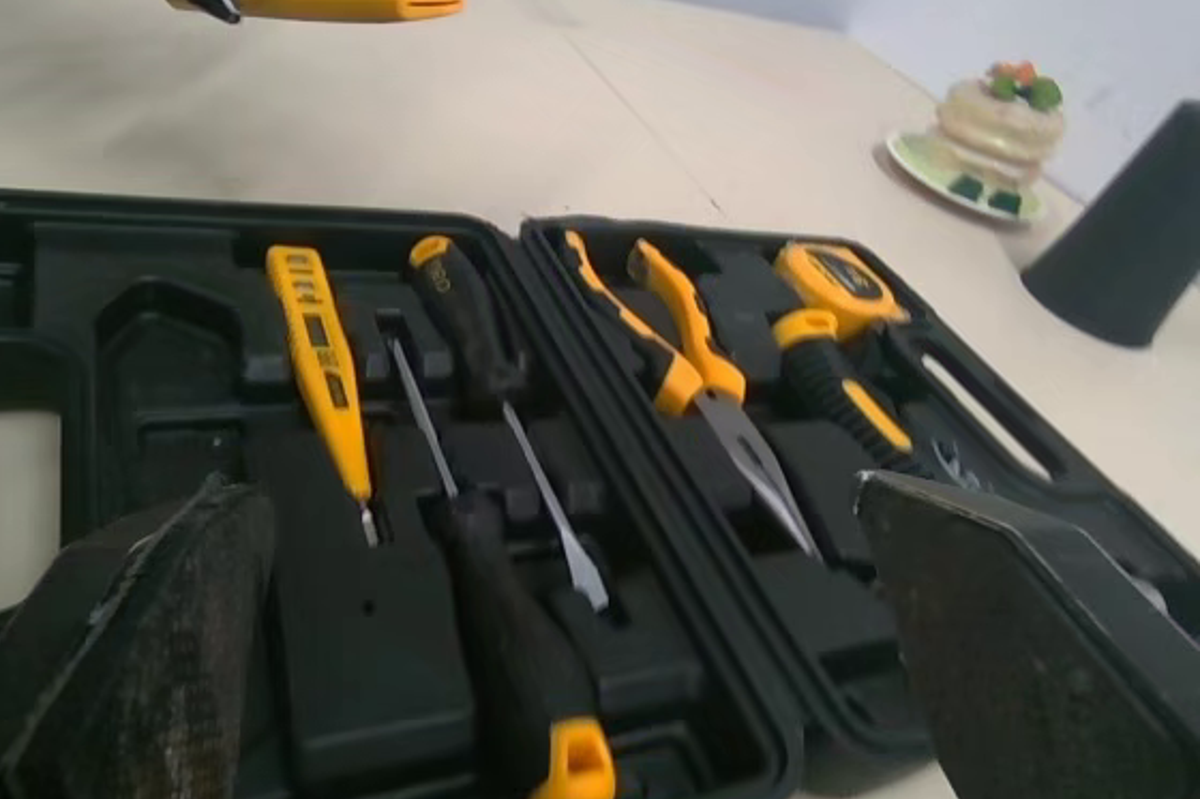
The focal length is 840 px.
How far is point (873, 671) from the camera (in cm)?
21.6
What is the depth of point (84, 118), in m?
0.338
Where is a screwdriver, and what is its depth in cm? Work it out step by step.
Position in the image: (316, 337)
Opposite edges: (304, 401), (356, 387)
Size in the image = √((356 - 304)² + (401 - 387)²) = 54 px
True size ≈ 1.5 cm
Depth = focal length · true size / size in the image = 840 · 1.5 / 54 = 23.3 cm
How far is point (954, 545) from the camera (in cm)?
8.0
